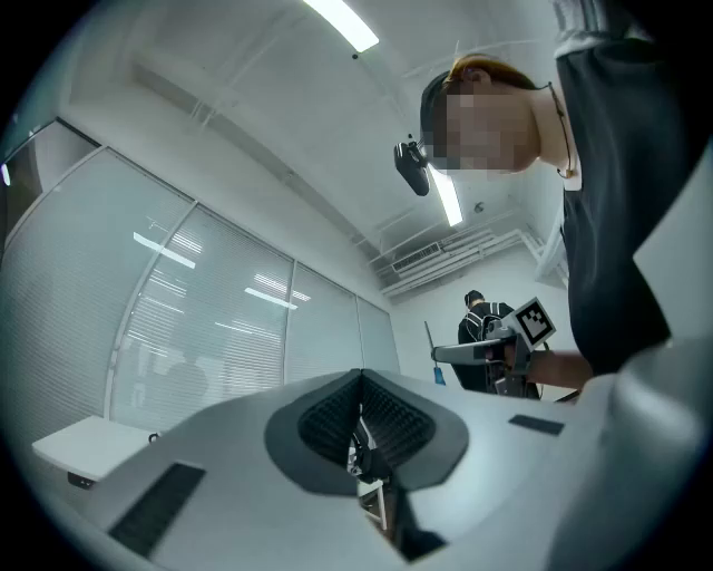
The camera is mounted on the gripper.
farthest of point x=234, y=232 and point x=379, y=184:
point x=379, y=184
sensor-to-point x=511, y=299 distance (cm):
210
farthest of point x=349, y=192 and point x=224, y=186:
point x=349, y=192
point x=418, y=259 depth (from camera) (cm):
261
